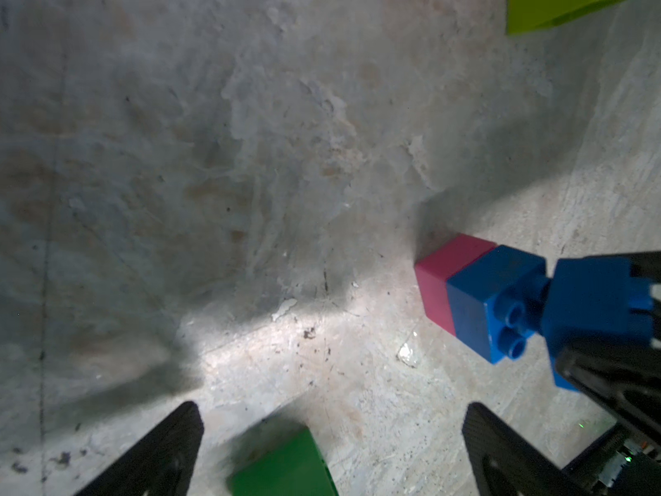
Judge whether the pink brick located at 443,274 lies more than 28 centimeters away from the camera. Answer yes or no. No
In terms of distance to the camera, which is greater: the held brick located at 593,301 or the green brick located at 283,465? green brick
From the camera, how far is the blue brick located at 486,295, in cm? 10.6
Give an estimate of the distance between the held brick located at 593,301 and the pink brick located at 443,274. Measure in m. 0.050
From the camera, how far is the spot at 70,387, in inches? 3.5
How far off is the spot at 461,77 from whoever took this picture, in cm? 11.7
